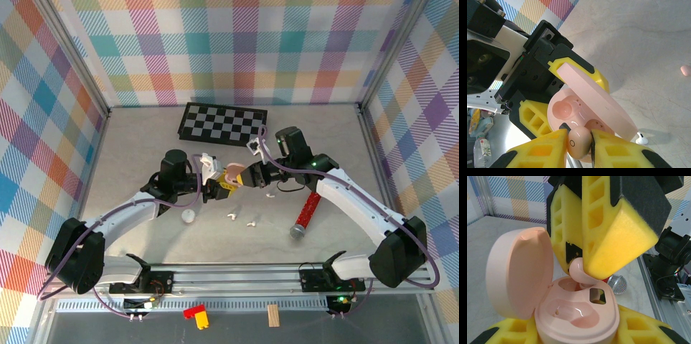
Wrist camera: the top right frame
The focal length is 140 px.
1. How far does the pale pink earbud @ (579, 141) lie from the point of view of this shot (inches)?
Around 3.2 in.
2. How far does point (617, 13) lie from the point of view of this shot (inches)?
Around 16.7 in.
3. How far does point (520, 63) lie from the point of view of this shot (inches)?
Around 5.0 in.
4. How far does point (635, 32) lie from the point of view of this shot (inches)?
Around 14.3 in.
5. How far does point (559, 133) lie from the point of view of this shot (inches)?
Around 3.2 in.
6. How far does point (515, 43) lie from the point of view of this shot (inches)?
Around 4.9 in.
